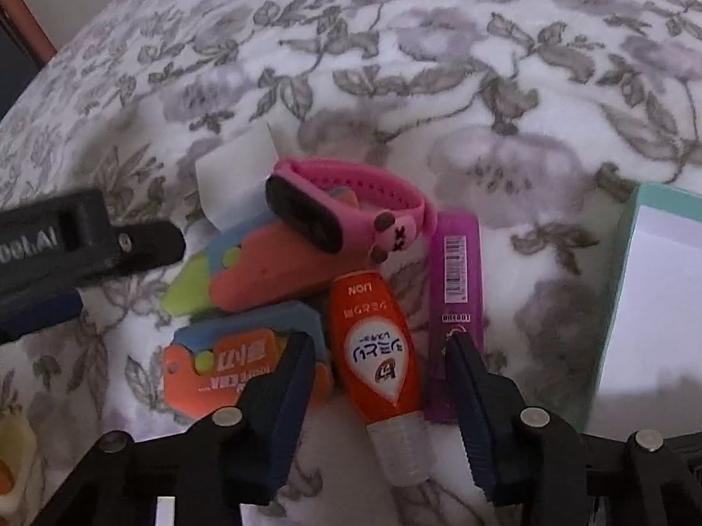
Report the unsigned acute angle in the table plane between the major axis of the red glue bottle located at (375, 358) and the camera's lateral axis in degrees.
78
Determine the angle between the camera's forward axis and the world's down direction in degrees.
29
